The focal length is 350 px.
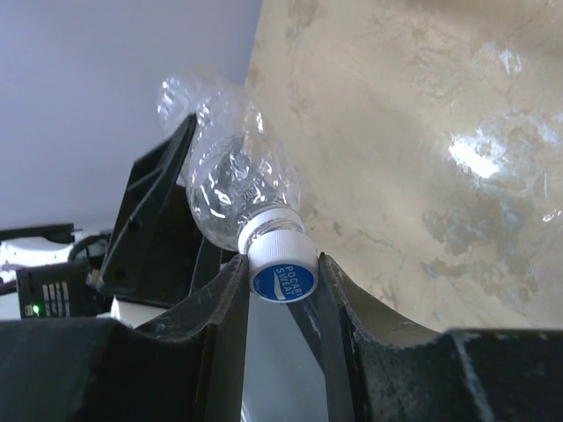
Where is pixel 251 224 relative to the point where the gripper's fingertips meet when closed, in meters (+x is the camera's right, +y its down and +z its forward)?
(-0.015, -0.014, 0.007)

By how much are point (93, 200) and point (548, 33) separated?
83.6cm

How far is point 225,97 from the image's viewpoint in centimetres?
22.1

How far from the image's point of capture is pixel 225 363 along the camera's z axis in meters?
0.077

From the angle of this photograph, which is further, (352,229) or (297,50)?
(297,50)

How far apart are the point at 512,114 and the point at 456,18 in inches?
4.37

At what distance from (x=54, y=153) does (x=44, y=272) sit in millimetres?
517

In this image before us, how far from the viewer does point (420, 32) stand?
0.358 metres

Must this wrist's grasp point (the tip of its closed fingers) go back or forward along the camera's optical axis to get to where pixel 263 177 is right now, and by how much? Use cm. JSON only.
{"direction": "forward", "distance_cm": 1.8}

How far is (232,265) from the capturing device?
12.5 cm

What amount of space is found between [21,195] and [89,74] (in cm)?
30.0

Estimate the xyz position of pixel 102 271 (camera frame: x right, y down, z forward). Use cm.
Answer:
(-11.8, 3.5, 21.7)

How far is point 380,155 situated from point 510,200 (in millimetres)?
159

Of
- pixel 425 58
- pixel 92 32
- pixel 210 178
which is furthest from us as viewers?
pixel 92 32

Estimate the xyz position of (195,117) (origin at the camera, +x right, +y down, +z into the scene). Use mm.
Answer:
(-60, -64, 222)

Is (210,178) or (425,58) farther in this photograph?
(425,58)

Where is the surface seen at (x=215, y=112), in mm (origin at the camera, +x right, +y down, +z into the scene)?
(-45, -64, 212)

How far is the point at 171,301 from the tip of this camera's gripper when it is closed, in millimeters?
130

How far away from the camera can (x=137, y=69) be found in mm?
641

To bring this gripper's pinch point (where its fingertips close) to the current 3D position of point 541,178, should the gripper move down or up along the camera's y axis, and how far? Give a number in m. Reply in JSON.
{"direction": "up", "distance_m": 0.049}

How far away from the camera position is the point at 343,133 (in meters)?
0.475

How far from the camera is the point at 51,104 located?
61.7 centimetres

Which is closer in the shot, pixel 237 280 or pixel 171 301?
pixel 237 280

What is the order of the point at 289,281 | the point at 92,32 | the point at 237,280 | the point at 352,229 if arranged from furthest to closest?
1. the point at 92,32
2. the point at 352,229
3. the point at 289,281
4. the point at 237,280

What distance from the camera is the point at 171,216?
26.8cm

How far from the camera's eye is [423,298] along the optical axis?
38.5 centimetres

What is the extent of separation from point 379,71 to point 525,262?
260 millimetres
